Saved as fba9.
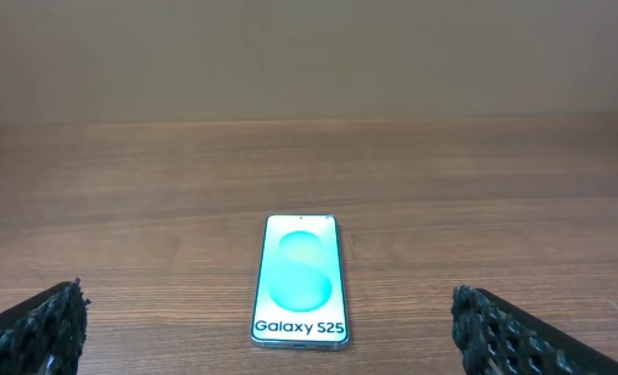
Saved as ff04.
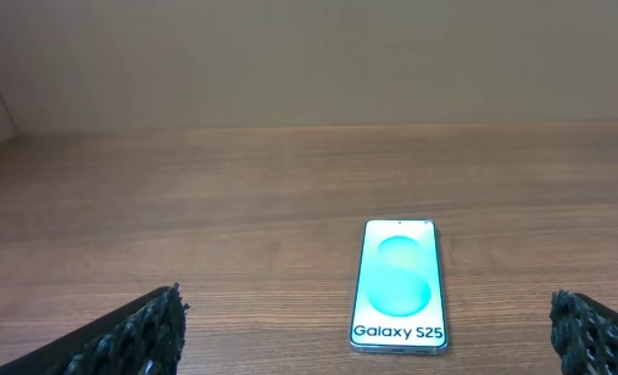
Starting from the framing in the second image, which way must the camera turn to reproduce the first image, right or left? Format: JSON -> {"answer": "right"}
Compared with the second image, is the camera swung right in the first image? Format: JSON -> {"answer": "yes"}
